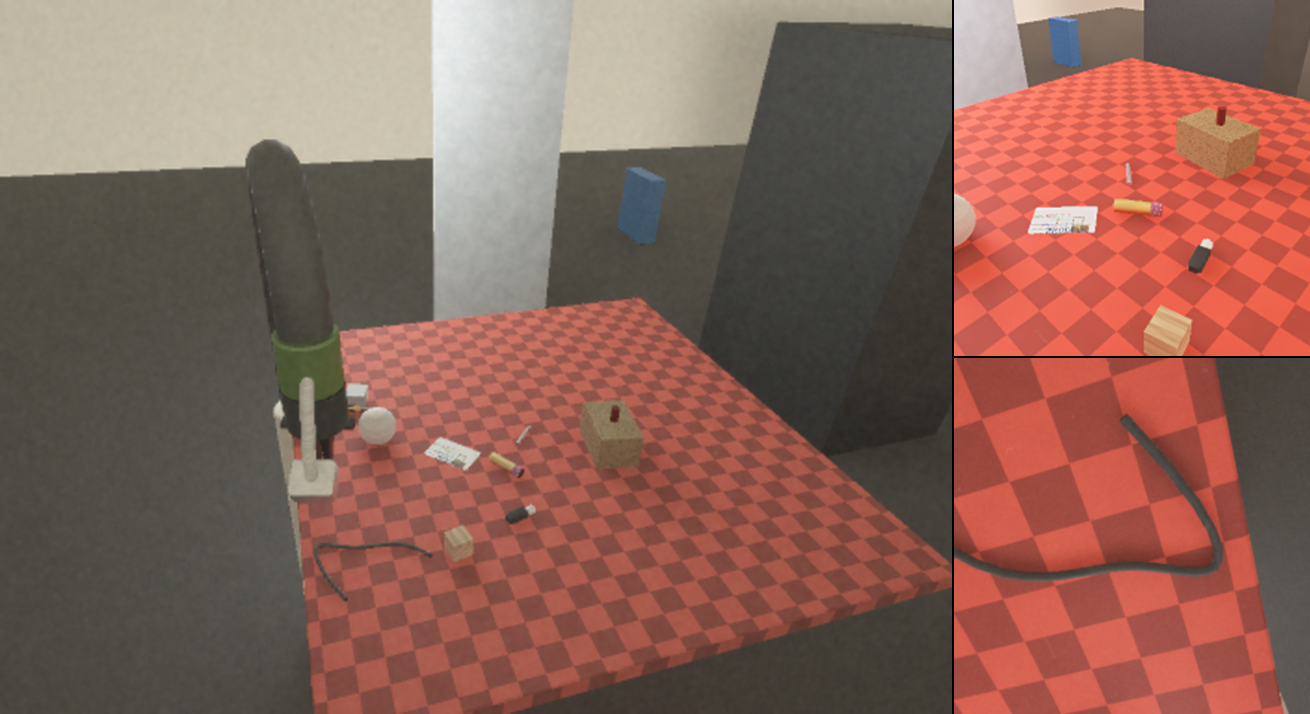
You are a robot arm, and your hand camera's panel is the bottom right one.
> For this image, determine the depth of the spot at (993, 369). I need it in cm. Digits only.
24.0
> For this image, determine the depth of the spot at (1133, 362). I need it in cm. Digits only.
24.0
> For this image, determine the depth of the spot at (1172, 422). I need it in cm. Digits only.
25.3
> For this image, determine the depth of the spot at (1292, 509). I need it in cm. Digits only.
92.7
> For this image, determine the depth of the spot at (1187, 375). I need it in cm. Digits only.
24.3
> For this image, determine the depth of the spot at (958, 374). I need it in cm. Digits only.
24.1
